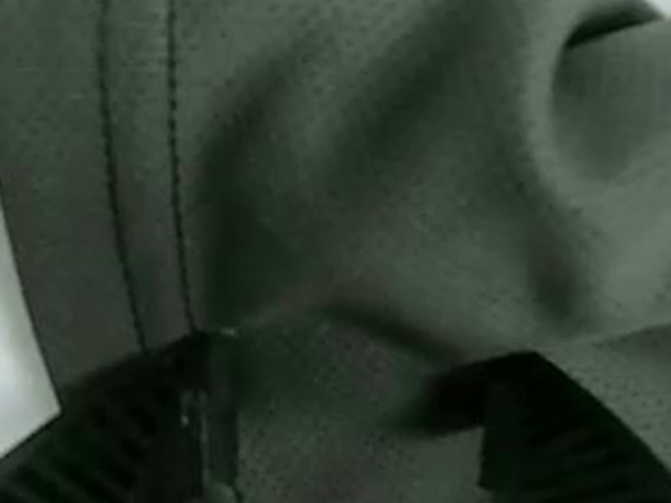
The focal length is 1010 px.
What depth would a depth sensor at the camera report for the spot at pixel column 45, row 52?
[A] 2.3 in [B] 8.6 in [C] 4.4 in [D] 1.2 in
C
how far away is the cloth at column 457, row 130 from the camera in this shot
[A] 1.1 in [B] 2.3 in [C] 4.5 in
C
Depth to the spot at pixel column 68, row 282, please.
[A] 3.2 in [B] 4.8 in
B
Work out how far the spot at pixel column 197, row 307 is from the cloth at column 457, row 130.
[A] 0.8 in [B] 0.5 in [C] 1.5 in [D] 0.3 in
C
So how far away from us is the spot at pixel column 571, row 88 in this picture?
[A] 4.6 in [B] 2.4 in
A
